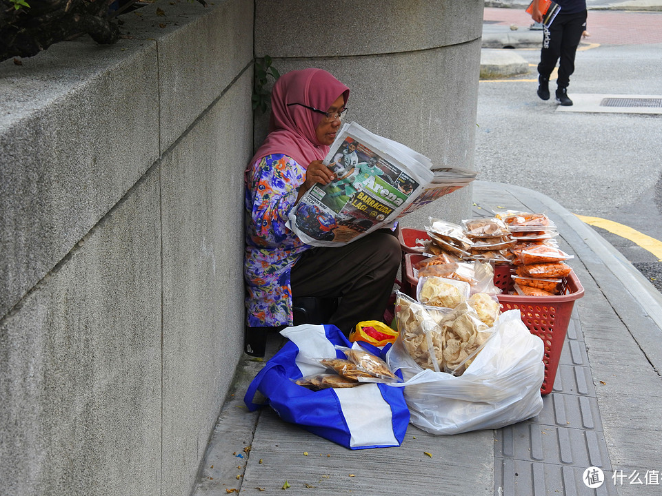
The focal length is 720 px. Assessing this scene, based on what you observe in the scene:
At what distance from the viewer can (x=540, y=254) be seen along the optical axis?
10.5ft

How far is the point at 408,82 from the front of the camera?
12.0 ft

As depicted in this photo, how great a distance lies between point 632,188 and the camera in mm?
6983

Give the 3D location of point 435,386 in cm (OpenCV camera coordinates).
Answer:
(39, 52, 272)

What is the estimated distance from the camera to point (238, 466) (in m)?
2.52

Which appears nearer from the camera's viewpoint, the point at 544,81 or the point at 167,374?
the point at 167,374

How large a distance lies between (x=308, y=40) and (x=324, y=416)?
177 cm

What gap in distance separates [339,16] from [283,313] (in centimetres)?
142

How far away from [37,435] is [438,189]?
6.64ft

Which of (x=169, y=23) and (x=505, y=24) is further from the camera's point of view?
(x=505, y=24)

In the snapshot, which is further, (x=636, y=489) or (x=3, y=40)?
(x=636, y=489)

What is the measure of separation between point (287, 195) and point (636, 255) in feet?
11.5

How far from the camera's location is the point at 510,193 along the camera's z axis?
20.7 ft

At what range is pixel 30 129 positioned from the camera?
1.06 metres

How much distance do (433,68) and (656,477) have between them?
2.23m

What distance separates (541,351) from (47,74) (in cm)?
211

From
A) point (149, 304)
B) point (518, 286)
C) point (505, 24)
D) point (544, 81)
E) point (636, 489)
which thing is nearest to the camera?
point (149, 304)

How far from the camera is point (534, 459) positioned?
267 cm

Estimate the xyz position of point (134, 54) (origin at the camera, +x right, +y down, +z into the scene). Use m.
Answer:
(-0.43, -0.42, 1.57)

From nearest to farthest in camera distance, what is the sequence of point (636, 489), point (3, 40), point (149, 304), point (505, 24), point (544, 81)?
point (3, 40) → point (149, 304) → point (636, 489) → point (544, 81) → point (505, 24)

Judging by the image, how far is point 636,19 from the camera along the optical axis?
19665 millimetres

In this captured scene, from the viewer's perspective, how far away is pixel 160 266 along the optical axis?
1846mm

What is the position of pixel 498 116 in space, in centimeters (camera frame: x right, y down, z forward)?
(229, -179, 982)
